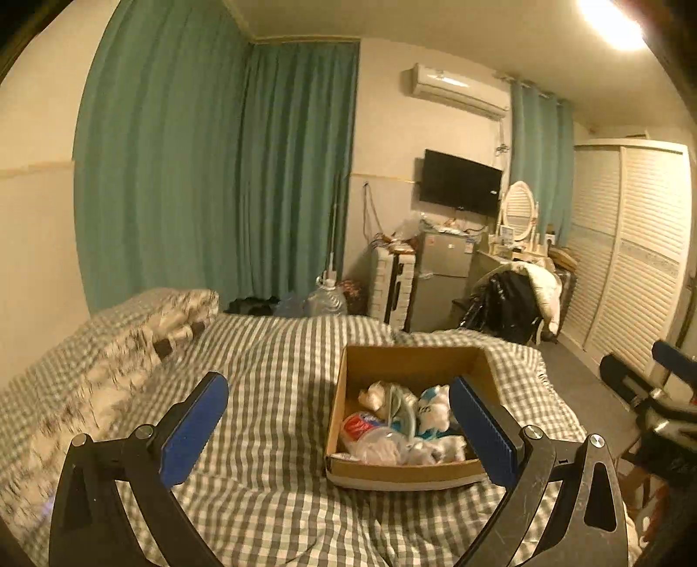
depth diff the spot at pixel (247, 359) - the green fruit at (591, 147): not visible
